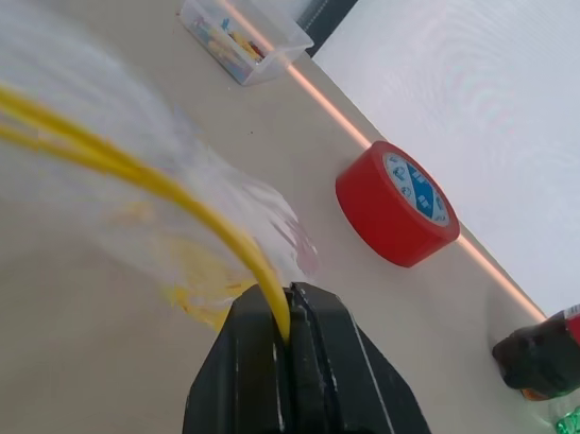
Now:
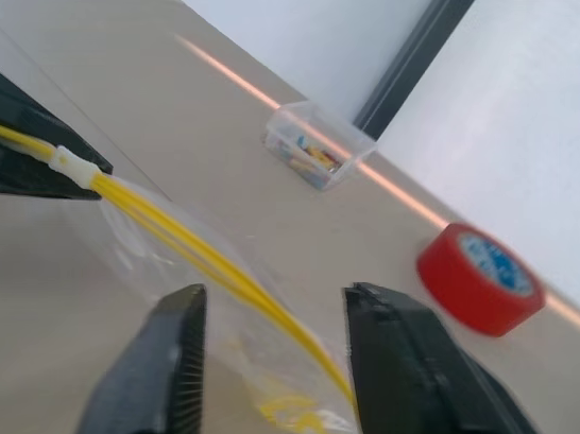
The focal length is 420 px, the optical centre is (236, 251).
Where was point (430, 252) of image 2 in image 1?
[352, 172]
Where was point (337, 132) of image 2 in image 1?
[268, 19]
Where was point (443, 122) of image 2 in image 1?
[385, 42]
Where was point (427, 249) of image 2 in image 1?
[349, 169]
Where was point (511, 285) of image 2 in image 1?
[428, 215]
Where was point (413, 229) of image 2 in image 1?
[339, 147]
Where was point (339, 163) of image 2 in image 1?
[263, 56]
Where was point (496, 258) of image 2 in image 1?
[418, 185]
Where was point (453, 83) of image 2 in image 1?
out of view
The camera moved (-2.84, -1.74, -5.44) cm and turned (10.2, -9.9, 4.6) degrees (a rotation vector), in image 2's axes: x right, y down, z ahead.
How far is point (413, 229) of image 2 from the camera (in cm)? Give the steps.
Same point in image 1: (339, 147)
Lens distortion: small
Without the rotation = (339, 147) rotated by (-10.2, 9.9, -4.6) degrees = (410, 209)
Shift in y = 209 - 229 = -20 px
Pixels from centre = 209 - 251 = -42 px
Depth = (focal length * move down - pixels from centre * move ahead) / shift = (420 * (-1.74) - (-42) * (-5.44)) / (-20) = (-730.8 - 228.48) / (-20) = -959.28 / (-20) = 48.0 cm
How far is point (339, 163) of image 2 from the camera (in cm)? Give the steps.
Same point in image 1: (263, 56)
Lens distortion: small
Without the rotation = (263, 56) rotated by (-10.2, 9.9, -4.6) degrees = (321, 133)
Shift in y = 133 - 163 = -30 px
Pixels from centre = 133 - 251 = -118 px
Depth = (focal length * move down - pixels from centre * move ahead) / shift = (420 * (-1.74) - (-118) * (-5.44)) / (-30) = (-730.8 - 641.92) / (-30) = -1372.72 / (-30) = 45.8 cm
